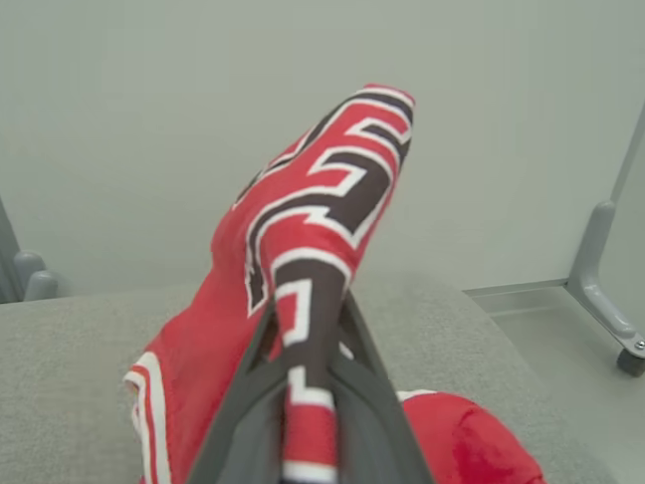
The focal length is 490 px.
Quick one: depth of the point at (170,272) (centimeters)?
roughly 75.6 cm
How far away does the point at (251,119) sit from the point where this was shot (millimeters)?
roughly 665 mm
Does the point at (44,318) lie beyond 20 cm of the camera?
yes
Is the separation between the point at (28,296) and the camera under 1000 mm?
yes
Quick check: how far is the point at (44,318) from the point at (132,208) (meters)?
roughly 0.328 m
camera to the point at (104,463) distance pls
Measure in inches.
roughly 10.5 in
